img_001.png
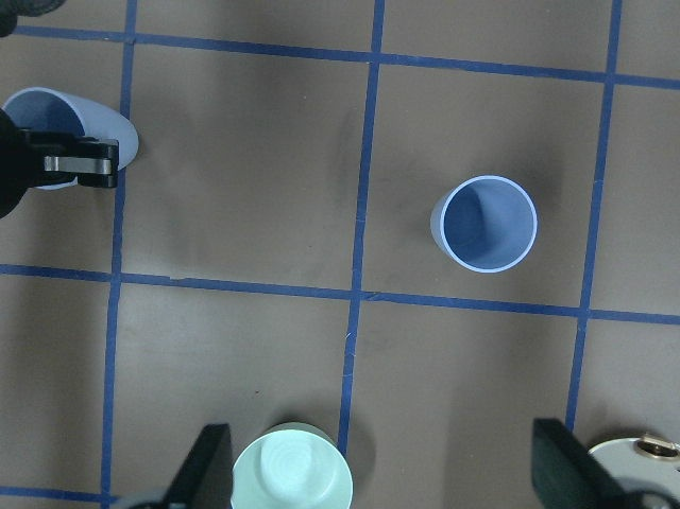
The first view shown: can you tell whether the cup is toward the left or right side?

Right

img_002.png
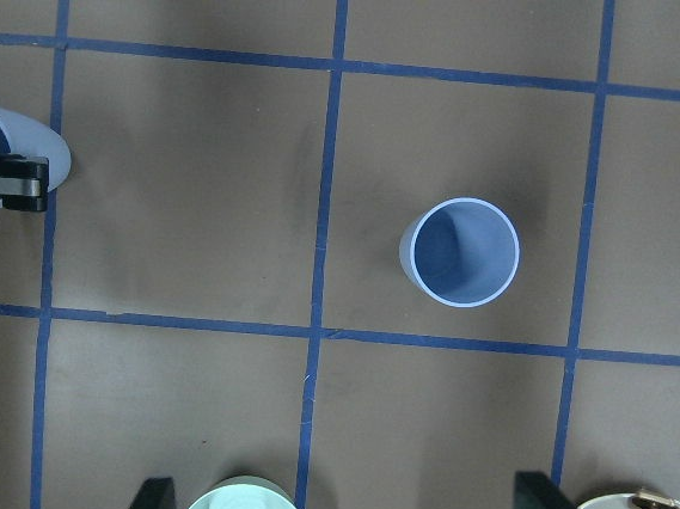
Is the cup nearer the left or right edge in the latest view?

Right

